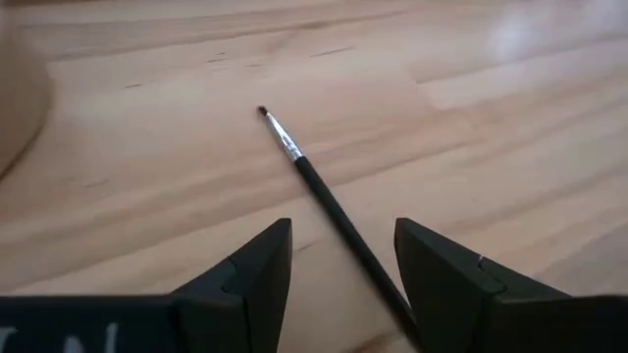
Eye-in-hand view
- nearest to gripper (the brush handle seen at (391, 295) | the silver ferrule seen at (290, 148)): the brush handle
